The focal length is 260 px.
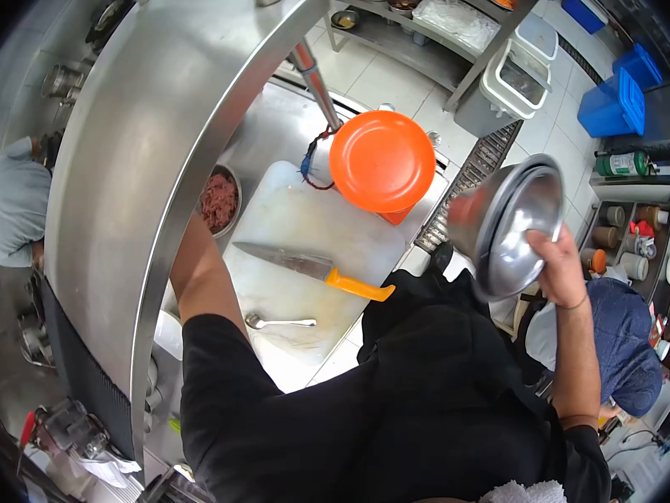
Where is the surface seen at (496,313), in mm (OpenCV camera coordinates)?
(956, 368, 1283)

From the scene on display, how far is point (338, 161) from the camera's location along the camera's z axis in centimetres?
37.4

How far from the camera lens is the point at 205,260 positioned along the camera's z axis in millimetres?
359

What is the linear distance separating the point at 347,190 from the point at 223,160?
36.8 cm

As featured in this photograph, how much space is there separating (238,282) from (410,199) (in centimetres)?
43.2

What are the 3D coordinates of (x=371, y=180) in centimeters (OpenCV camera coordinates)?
(5.3, -10.3, 36.0)

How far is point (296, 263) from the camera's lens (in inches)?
21.78

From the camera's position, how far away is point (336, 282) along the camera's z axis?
1.726 feet

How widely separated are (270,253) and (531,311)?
3.382 ft

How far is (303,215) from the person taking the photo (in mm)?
534

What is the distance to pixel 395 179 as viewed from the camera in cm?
35.6

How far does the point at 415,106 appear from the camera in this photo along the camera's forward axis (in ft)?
4.106

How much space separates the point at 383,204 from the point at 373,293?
0.719 ft

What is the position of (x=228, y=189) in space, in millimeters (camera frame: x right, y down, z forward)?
(-237, -138, 527)

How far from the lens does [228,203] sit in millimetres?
536

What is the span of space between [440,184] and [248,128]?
0.472 m

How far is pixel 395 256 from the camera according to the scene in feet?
1.740
